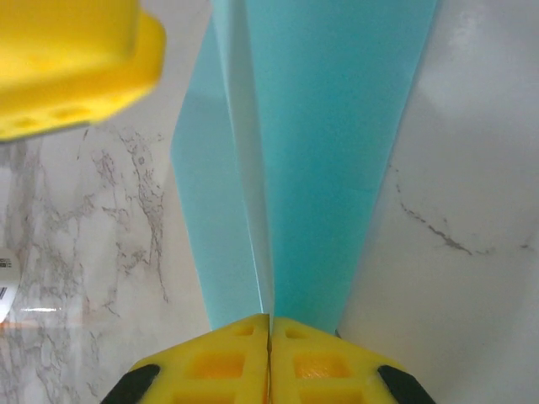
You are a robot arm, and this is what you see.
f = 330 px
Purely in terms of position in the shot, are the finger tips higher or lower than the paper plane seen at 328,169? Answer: Lower
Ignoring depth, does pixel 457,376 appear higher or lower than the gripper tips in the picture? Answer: Lower
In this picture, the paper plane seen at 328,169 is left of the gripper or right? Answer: Right
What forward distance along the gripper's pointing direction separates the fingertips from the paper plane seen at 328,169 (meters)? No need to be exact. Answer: 0.02 meters
